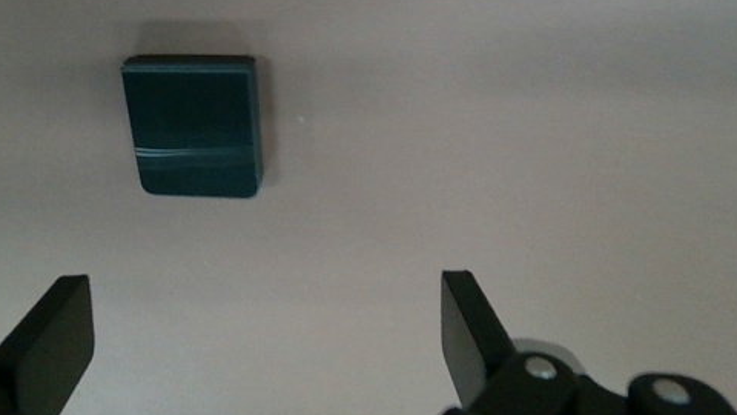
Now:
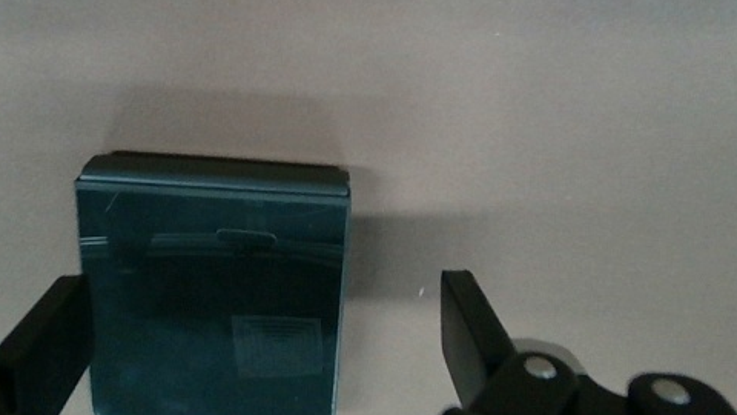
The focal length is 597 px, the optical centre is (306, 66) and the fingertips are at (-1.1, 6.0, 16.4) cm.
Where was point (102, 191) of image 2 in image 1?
[142, 72]
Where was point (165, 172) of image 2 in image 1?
[185, 63]
